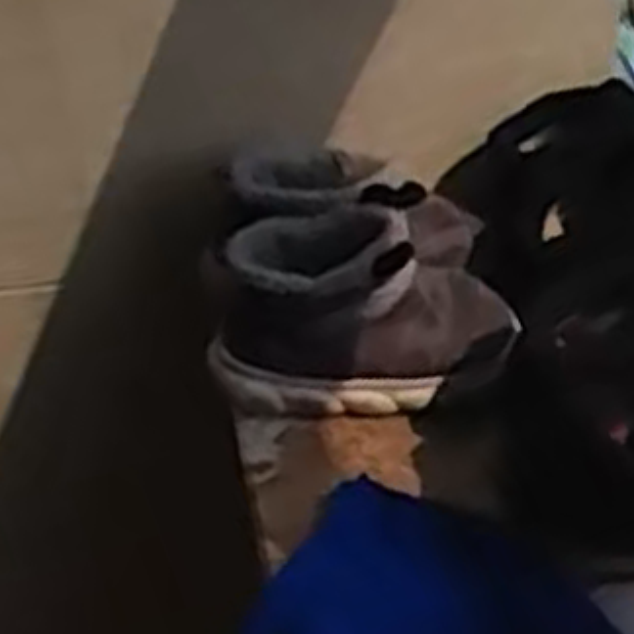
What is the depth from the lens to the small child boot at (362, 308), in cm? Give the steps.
Edges: (216, 324), (519, 324)
Physical size across the line of sight ≈ 18.6 cm
Size in pixels = 519 − 216 = 303 px
Focal length ≈ 1420 px
Depth = focal length × physical size ÷ size in pixels = 1420 × 18.6 ÷ 303 = 87.2 cm
